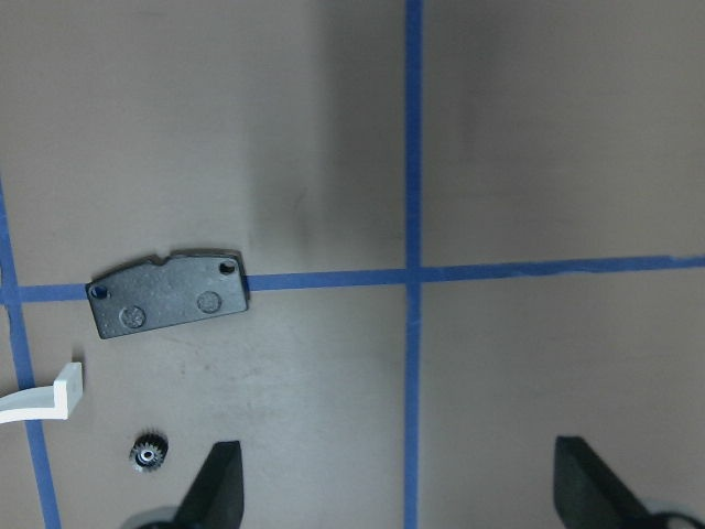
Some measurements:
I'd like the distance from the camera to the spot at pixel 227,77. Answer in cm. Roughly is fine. 29cm.
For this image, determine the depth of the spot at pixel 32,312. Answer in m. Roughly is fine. 0.31m.
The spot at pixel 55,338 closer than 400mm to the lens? Yes.
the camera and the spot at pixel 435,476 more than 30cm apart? Yes.
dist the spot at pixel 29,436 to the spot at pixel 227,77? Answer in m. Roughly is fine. 0.26m.
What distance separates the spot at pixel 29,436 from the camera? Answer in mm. 326mm.
